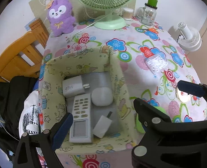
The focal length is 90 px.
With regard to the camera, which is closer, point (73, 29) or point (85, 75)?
point (85, 75)

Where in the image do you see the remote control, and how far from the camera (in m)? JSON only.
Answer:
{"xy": [81, 118], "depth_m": 0.165}

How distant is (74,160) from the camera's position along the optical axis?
0.541ft

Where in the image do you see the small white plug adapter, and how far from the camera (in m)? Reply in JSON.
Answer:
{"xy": [103, 126], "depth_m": 0.161}

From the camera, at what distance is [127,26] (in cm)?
37.1

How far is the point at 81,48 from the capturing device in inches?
12.29

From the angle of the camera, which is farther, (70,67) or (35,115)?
(35,115)

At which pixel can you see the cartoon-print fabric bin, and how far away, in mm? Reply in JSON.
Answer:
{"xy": [120, 88], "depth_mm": 147}

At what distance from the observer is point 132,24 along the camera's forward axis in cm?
38.0

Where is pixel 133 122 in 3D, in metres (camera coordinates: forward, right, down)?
(0.116, 0.046, 0.058)

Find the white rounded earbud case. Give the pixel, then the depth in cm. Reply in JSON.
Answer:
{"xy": [102, 96], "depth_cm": 20.4}

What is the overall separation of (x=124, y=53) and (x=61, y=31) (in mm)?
334

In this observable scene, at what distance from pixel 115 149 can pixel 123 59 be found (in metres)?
0.258

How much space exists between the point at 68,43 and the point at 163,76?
0.398 meters

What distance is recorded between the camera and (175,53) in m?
0.294

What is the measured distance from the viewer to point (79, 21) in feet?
1.363

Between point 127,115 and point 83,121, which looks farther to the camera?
point 83,121

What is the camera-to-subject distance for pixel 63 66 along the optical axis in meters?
0.197

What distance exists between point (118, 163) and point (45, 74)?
0.285 m

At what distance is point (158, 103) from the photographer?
0.707 ft

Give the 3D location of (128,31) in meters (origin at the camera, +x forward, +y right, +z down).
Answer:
(0.350, 0.115, -0.257)
